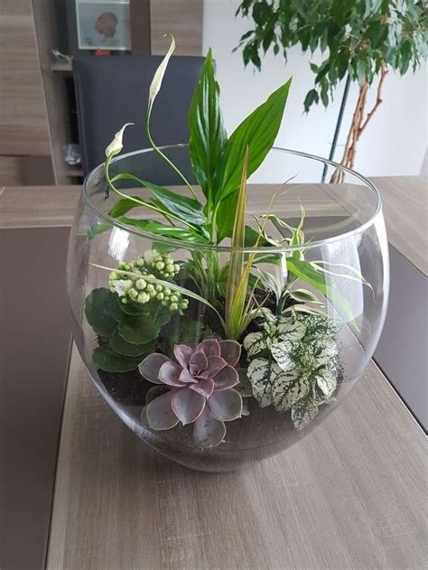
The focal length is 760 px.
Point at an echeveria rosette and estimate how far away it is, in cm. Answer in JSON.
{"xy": [196, 389], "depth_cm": 63.6}
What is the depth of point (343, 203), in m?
0.861
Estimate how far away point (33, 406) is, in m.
0.823
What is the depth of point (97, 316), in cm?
68.4
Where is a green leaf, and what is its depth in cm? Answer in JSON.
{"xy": [205, 128], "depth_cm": 69.5}
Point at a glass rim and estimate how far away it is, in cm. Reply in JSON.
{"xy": [237, 249], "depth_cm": 58.4}
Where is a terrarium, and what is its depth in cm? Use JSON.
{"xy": [227, 285], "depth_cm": 64.7}
